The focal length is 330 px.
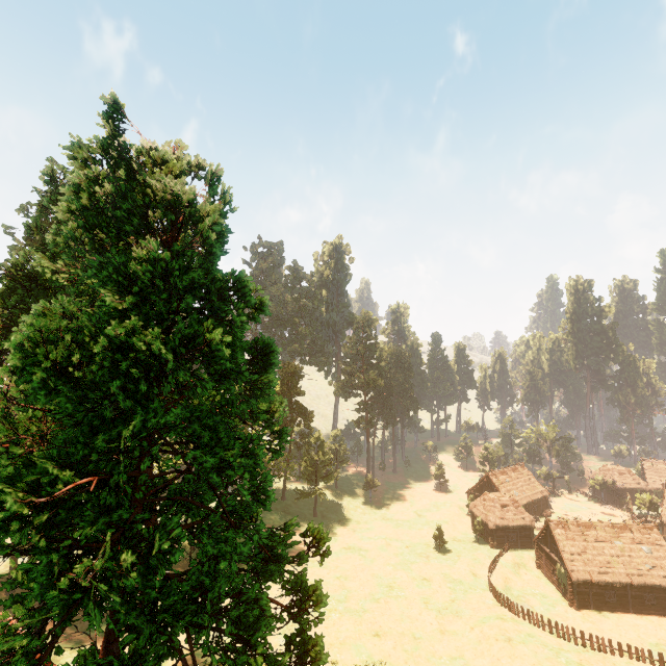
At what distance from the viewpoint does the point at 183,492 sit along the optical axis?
1100 centimetres

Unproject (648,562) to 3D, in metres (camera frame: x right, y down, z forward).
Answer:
(36.01, 26.16, 37.97)

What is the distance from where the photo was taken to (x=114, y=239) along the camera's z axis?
9031mm

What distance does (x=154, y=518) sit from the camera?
1656 centimetres

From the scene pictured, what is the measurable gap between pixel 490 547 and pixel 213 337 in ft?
189

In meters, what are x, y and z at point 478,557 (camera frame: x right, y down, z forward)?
(19.86, 30.68, 45.56)

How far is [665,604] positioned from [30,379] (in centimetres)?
5952

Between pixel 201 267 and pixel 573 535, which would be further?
pixel 573 535

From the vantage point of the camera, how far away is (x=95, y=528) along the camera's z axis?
6.55 meters

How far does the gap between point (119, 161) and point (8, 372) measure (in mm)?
5856

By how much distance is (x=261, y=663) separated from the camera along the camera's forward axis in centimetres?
765

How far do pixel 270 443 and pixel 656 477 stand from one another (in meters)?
89.8

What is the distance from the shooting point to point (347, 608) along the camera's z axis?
35.0m

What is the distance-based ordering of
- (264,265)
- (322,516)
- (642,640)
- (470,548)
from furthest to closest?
(264,265), (322,516), (470,548), (642,640)

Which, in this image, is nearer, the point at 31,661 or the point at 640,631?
the point at 31,661

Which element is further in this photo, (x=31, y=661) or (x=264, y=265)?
(x=264, y=265)

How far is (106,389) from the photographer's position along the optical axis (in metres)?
7.90

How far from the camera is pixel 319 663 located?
355 inches

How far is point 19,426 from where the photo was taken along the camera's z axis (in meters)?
9.02

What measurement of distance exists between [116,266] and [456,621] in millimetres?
43067

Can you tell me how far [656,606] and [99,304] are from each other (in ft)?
193

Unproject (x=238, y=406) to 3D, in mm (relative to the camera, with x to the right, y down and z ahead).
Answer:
(-3122, 2432, 11039)

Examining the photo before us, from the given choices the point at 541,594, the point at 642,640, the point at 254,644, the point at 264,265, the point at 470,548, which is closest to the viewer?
the point at 254,644
